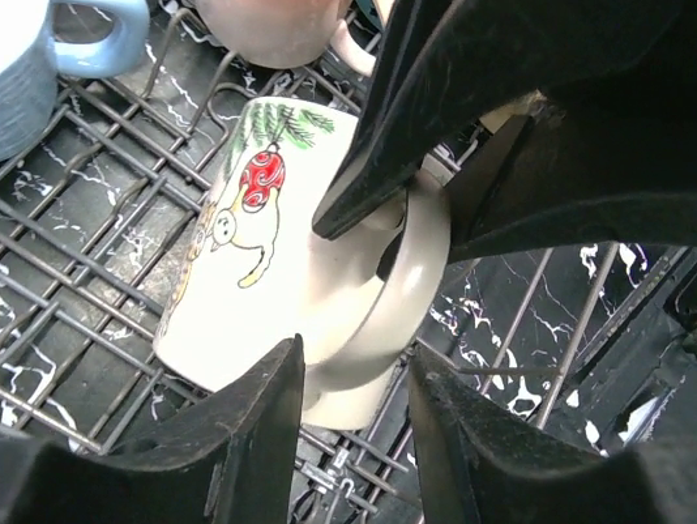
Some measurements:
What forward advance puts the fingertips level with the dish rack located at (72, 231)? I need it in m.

0.106m

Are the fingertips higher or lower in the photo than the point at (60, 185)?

lower

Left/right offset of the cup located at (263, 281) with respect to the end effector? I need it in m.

0.032m to the left

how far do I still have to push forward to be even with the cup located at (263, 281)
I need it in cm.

3.4cm

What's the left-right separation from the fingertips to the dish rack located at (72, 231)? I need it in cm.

14.5cm to the left

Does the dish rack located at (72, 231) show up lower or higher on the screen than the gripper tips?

higher

